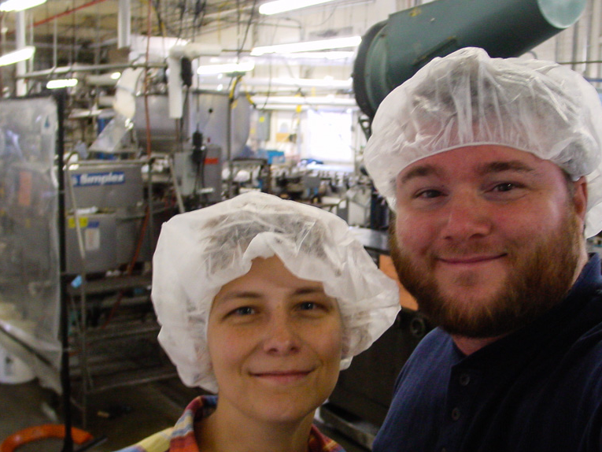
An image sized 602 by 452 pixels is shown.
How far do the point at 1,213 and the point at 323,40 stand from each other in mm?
3497

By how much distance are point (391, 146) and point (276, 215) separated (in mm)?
247

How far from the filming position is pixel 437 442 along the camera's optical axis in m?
0.96

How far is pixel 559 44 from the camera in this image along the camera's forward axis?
6.54 m

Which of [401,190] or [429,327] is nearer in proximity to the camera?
[401,190]

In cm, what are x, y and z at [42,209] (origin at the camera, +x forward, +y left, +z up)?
(316, 141, 9)

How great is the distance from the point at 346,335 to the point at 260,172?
5.50 m

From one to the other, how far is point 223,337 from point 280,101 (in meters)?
9.90

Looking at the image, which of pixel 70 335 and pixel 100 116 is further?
pixel 100 116

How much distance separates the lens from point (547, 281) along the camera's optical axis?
854 millimetres

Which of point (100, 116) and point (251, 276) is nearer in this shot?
point (251, 276)

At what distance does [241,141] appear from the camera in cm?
599

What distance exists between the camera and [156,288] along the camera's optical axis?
3.58 feet

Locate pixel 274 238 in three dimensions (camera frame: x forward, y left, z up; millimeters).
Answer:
(931, 43, -20)

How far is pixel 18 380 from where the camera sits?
4034 mm

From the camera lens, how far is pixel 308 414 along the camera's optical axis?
96 centimetres

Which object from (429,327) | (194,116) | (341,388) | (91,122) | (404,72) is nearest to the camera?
(404,72)

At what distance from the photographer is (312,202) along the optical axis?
7788 mm

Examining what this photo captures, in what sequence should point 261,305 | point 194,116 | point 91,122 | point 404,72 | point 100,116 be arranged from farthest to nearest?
point 91,122 > point 100,116 > point 194,116 > point 404,72 > point 261,305

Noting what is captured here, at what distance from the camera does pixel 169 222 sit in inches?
42.3

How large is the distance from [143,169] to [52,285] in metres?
2.32

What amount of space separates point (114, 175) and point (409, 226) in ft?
9.98

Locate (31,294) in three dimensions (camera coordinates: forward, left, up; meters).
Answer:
(3.34, 1.57, -0.40)
